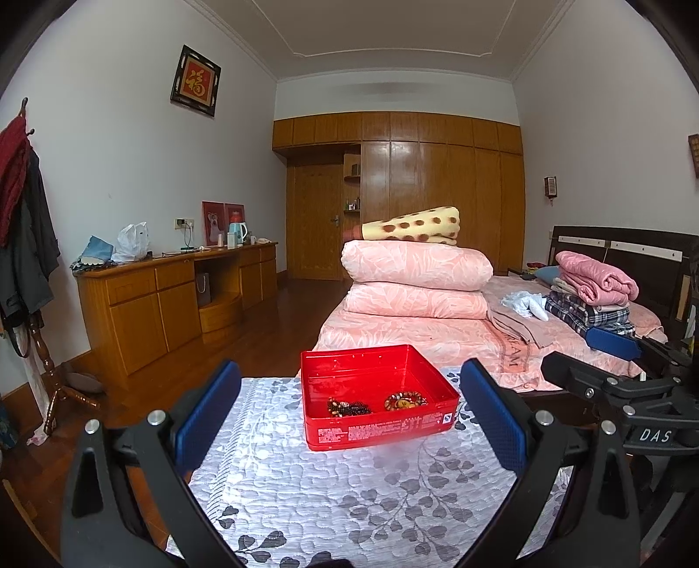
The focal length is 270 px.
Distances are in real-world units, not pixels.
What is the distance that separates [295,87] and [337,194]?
1.96 meters

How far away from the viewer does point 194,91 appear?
5.717 feet

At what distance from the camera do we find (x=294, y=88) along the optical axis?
3.32 meters

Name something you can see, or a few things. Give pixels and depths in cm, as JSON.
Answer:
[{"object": "spotted blanket", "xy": [415, 225], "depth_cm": 112.6}, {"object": "bed", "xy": [420, 337], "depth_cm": 95.7}, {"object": "plastic bag", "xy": [131, 247], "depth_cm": 119.9}, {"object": "kettle", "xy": [236, 232], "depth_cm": 233.6}, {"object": "low wooden dresser", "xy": [175, 297], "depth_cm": 150.4}]

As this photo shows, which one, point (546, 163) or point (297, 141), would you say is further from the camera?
point (297, 141)

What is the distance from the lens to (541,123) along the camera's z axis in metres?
2.25

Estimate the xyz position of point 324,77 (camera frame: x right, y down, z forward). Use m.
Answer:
(-0.415, -3.243, 3.210)

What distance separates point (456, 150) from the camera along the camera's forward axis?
3121mm

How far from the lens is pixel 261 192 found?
3.45m

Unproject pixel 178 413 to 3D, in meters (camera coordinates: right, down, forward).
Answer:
(-0.058, 0.043, 0.069)

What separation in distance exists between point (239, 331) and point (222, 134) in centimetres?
214.1

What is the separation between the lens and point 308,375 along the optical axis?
1.836ft

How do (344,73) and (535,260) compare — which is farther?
(344,73)

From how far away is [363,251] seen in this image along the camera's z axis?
44.23 inches

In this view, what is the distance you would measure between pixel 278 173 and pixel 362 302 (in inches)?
137.88

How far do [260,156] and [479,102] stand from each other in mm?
3266

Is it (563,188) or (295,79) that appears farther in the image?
(295,79)

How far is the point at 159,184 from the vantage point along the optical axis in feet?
5.51
